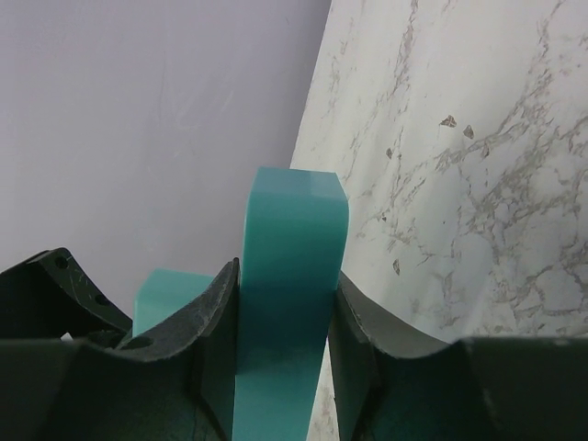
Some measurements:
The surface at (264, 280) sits 114 mm from the camera.
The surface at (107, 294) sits 625 mm from the camera.
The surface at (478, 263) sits 165 mm from the camera.
